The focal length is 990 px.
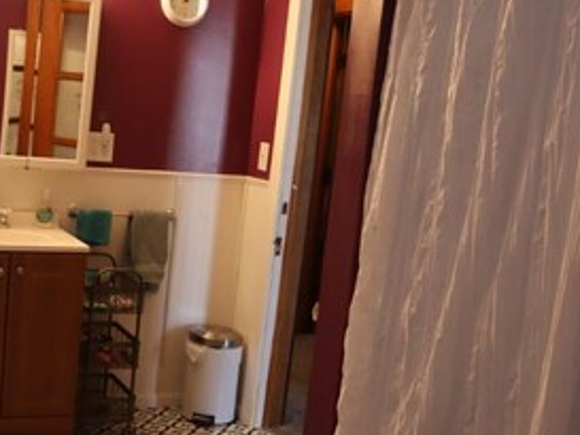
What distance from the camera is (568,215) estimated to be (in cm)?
160

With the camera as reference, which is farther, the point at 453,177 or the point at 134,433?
the point at 134,433

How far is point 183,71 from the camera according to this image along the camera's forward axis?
4.37 metres

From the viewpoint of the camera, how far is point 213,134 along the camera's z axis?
448cm

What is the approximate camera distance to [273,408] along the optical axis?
4.44 metres

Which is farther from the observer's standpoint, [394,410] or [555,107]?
[394,410]

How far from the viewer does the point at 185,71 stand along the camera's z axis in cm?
437

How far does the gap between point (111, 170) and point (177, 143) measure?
13.0 inches

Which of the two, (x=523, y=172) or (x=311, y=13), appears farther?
(x=311, y=13)

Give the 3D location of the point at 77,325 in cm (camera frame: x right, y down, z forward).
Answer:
(-83, 42, 379)

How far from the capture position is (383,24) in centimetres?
222

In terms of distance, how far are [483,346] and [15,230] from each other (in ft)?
8.75

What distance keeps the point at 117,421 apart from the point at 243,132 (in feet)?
4.66

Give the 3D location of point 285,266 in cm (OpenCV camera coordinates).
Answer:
(-2, 21, 432)

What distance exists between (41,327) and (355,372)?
197 cm

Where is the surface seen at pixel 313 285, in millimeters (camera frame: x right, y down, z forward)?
(141, 431, 6303)

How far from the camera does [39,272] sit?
3.67 m

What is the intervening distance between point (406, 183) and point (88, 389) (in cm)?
253

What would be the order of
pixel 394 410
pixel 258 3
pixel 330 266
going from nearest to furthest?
pixel 394 410
pixel 330 266
pixel 258 3

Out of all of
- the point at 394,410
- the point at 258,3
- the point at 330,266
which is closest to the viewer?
the point at 394,410

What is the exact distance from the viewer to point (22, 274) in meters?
3.64

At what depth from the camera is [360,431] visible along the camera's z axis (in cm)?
204

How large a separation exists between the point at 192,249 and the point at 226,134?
54cm
